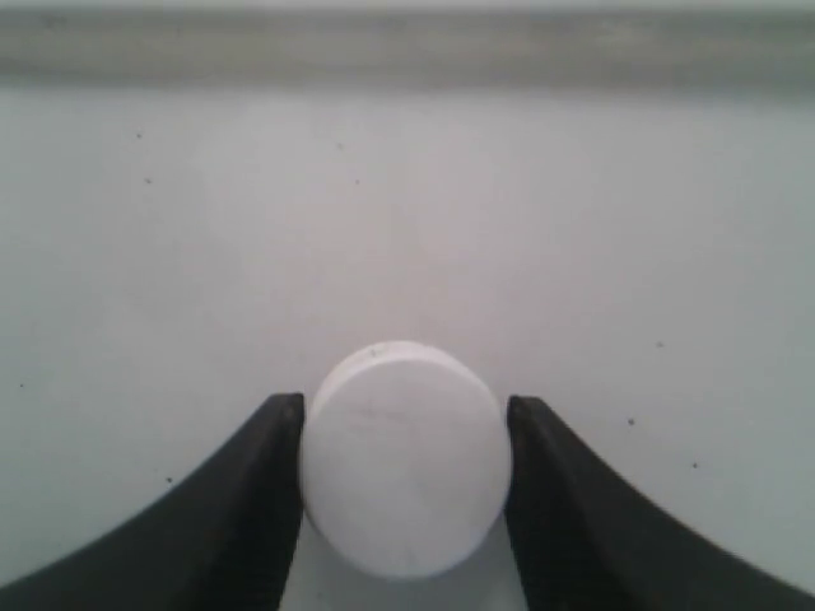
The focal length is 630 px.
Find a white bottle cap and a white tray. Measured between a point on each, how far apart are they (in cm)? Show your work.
White bottle cap: at (405, 471), depth ≈ 9.8 cm
White tray: at (408, 191), depth ≈ 14.2 cm
Offset in the image plane ≈ 5.0 cm
Depth offset = 14.2 − 9.8 = 4.4 cm
Total distance = √(offset in the image plane² + depth offset²) = √(5.0² + 4.4²) = 6.7 cm
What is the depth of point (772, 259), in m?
0.129
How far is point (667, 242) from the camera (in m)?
0.133
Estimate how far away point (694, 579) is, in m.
0.065
